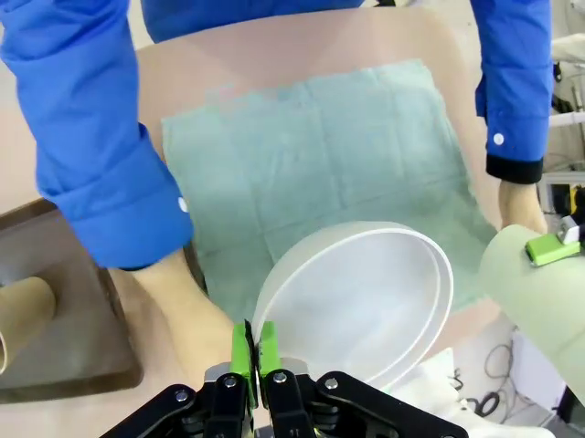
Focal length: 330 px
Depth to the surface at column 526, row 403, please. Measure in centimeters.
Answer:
I'd estimate 188.7 cm.
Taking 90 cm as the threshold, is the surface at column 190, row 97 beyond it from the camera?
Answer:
no
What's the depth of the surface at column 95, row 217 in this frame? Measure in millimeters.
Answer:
Close to 233 mm.
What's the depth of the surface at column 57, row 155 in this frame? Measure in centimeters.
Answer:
Looks like 20.1 cm.
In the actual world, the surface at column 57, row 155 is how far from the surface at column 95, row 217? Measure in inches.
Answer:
~2.3 in
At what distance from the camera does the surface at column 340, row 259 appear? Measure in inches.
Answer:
I'd say 6.4 in.
